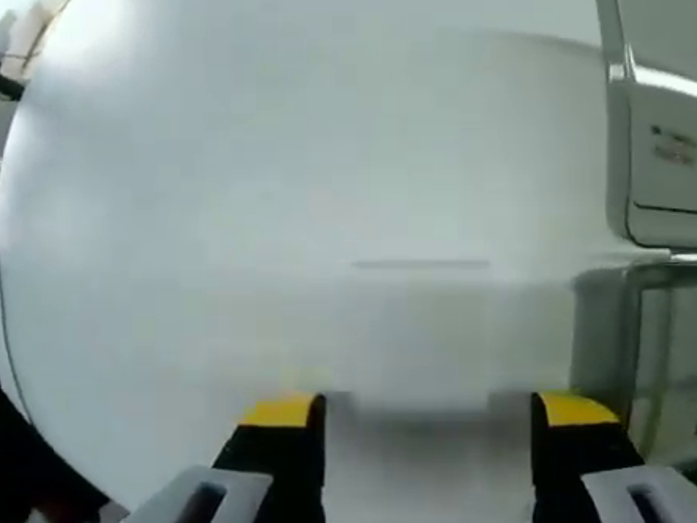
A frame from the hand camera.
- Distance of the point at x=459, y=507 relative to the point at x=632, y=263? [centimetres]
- 13.0cm
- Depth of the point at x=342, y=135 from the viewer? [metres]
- 0.131m
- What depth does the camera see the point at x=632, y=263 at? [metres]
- 0.100m
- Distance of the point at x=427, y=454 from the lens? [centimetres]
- 11.7cm
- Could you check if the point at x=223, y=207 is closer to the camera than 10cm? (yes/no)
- no
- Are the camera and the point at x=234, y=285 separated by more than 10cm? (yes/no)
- yes
